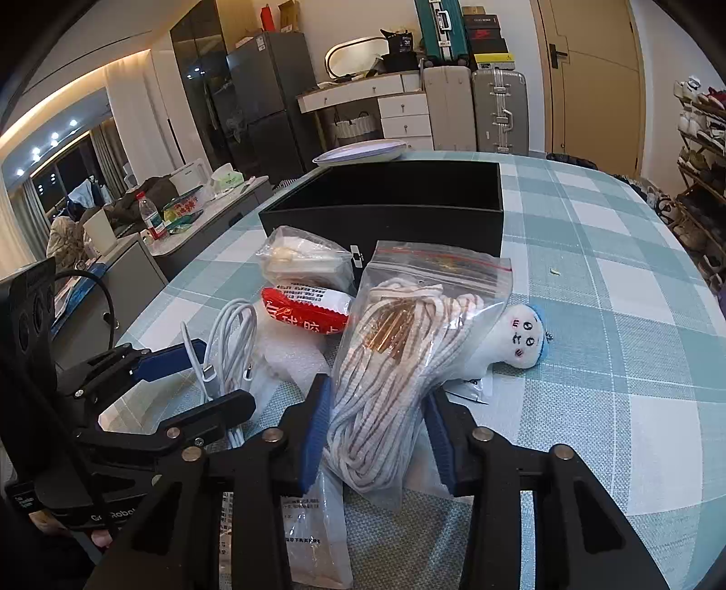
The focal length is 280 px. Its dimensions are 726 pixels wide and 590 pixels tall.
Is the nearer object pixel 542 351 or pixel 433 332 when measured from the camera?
pixel 433 332

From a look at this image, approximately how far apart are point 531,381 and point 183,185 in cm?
150.9

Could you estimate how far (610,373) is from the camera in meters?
0.128

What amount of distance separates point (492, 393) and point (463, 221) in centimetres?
9.7

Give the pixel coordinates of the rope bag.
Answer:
(399, 363)

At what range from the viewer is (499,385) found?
0.476ft

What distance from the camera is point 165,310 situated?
10.59 inches

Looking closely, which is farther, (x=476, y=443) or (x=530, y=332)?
(x=530, y=332)

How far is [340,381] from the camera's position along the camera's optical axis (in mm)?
123

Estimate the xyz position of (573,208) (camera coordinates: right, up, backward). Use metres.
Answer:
(0.259, 0.140, -0.280)

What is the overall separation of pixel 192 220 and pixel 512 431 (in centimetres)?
116.6

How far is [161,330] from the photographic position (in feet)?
0.793

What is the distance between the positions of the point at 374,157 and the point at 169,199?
5.257 ft

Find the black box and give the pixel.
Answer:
(386, 204)

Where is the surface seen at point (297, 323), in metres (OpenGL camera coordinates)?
(-0.044, -0.005, -0.151)

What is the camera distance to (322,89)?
1526 mm

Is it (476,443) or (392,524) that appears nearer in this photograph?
(476,443)

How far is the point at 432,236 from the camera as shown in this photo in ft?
0.499

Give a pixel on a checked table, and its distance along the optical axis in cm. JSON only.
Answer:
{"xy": [613, 318], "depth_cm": 15.6}

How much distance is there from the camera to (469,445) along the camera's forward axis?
2.90 inches
